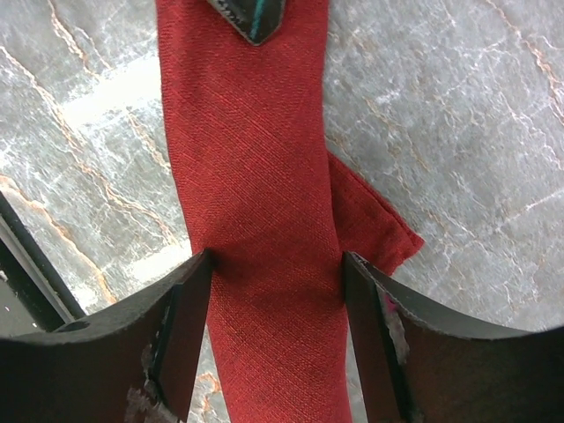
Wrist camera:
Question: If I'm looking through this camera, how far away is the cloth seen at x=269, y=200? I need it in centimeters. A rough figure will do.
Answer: roughly 13cm

